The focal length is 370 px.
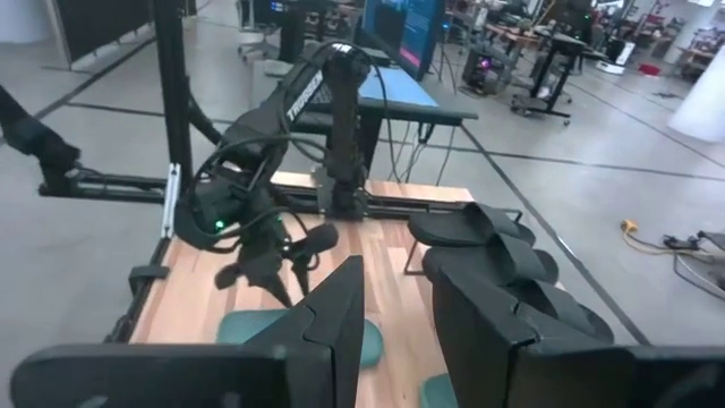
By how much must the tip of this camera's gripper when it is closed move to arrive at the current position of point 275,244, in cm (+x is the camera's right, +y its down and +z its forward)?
(-12.4, 3.2, 37.1)

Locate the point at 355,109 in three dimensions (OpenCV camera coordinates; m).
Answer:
(-0.013, -0.183, 0.696)

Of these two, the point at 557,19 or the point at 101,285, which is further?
the point at 557,19

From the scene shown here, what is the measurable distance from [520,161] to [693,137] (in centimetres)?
363.9

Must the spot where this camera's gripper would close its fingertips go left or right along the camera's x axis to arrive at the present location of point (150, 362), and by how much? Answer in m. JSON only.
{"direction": "left", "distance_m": 0.031}

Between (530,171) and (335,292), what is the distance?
12.478 ft

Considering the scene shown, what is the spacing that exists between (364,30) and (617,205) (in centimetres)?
291.2

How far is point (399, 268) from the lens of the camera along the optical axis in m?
0.797

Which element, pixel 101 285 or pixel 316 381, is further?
pixel 101 285

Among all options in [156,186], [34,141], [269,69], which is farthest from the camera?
[269,69]

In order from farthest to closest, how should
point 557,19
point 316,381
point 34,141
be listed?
point 557,19 > point 34,141 > point 316,381

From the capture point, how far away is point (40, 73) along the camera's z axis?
3365 millimetres

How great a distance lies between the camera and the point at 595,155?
418.1 cm

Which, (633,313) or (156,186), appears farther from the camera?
(633,313)

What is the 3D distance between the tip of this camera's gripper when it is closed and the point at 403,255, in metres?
0.732

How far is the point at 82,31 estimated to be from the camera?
360.4 centimetres

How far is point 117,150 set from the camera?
257.3 cm

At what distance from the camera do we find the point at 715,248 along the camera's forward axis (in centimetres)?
275.7

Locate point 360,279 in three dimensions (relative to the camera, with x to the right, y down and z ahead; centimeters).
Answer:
(0.0, 1.8, 9.0)

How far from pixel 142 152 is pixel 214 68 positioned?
2018mm

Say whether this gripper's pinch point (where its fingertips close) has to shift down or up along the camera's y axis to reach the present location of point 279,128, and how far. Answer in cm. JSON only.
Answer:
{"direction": "up", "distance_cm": 12.2}

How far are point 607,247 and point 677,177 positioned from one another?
7.714 feet

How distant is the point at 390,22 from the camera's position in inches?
49.36

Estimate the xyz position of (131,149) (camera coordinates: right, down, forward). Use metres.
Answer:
(-1.660, -0.408, 2.620)

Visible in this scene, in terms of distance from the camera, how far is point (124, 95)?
332.1 cm

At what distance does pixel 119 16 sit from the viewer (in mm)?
4139

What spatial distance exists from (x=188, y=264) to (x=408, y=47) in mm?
873
